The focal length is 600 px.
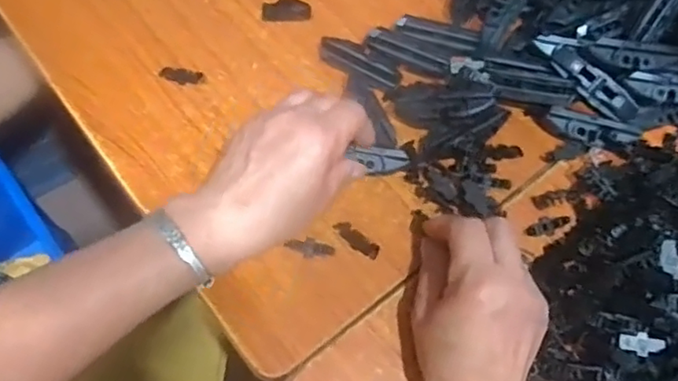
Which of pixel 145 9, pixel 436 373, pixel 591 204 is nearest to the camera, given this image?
pixel 436 373

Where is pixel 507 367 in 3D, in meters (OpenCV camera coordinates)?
(0.097, 0.102, 0.357)

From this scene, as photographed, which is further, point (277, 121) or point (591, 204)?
point (591, 204)

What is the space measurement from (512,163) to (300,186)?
0.188 meters

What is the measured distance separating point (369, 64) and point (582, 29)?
0.568 feet

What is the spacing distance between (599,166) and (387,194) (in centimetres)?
16.2

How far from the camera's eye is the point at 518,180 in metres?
0.466

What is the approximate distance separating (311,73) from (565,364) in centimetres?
28.0

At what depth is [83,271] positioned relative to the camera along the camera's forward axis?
32.1cm

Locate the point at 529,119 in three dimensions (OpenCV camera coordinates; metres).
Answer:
(0.151, -0.057, 0.491)

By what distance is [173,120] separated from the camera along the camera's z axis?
0.461 m

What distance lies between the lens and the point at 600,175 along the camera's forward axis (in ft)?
1.498

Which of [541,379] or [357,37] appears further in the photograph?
[357,37]

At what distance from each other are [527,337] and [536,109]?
0.195 m

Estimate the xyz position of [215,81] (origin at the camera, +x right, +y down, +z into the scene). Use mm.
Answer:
(-100, -88, 478)

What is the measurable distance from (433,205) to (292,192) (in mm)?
128

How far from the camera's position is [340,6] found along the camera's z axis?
527 mm

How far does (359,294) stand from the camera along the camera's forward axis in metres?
0.416

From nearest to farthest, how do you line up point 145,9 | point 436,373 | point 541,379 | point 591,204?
1. point 436,373
2. point 541,379
3. point 591,204
4. point 145,9

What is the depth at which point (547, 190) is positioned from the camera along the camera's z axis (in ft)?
1.523

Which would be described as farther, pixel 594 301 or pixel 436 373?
pixel 594 301

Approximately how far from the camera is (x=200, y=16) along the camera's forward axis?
0.508 metres

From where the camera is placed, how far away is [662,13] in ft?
1.514
